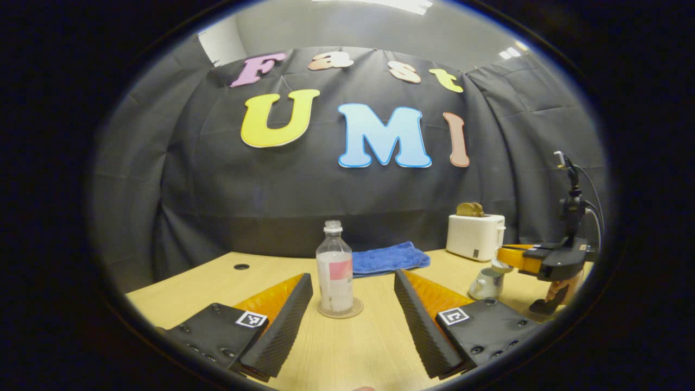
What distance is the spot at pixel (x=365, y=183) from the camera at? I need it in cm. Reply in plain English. The distance between the lens and the spot at pixel (x=365, y=183) is 63 cm.
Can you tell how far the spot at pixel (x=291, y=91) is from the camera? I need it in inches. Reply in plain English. The distance between the lens and the spot at pixel (x=291, y=91) is 25 in.
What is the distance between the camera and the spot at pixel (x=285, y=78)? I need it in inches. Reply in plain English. The estimated depth of the spot at pixel (x=285, y=78) from the camera is 25 in.
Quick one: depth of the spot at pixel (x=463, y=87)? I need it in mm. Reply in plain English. Relative to the camera, the spot at pixel (x=463, y=87) sits at a depth of 729 mm.
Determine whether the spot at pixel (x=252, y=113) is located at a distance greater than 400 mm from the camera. Yes
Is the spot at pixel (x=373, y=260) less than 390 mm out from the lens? No
